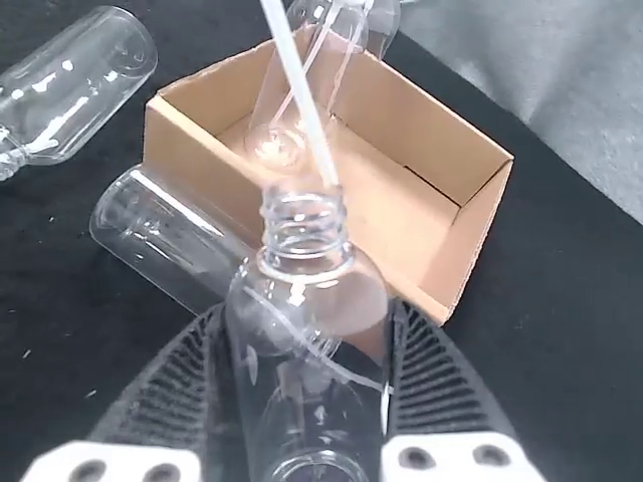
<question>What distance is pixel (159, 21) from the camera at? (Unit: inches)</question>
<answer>Its depth is about 12.5 inches.</answer>
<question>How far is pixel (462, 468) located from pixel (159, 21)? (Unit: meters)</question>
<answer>0.332 meters</answer>
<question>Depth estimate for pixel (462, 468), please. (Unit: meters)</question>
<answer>That's 0.077 meters.</answer>
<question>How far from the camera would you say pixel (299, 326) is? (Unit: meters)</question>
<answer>Roughly 0.104 meters.</answer>
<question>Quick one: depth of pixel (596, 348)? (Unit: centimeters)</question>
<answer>Approximately 28.6 centimeters.</answer>
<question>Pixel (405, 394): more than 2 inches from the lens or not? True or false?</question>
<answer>True</answer>
